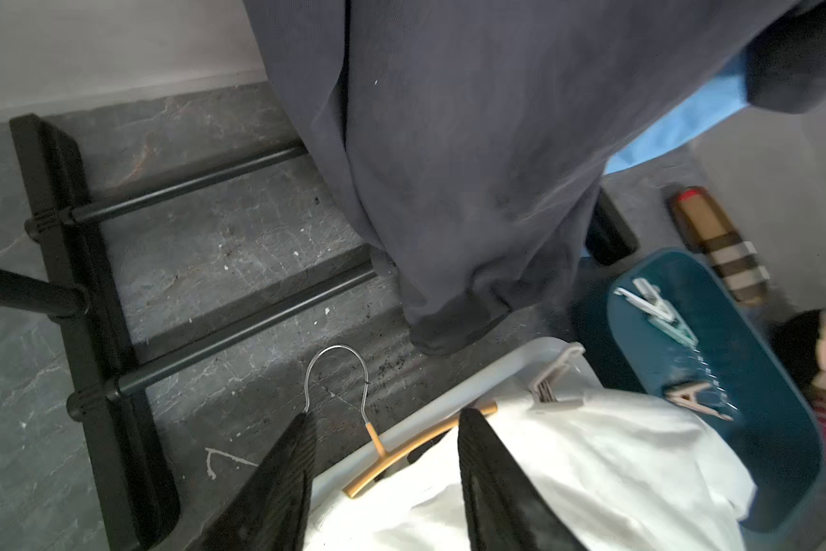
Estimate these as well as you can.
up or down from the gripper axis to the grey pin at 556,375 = Down
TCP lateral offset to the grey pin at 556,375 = Right: 12.0 cm
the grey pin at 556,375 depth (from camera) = 22.6 cm
